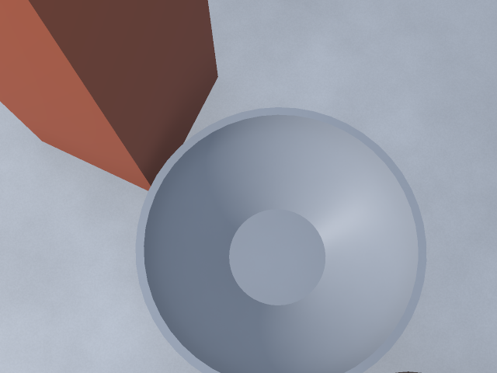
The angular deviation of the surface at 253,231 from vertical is 90°.
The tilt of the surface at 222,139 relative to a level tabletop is 61°.
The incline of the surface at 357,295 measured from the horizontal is 43°.
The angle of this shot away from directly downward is 14°.
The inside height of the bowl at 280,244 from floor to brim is 3.8 cm.
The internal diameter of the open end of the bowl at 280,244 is 11.2 cm.
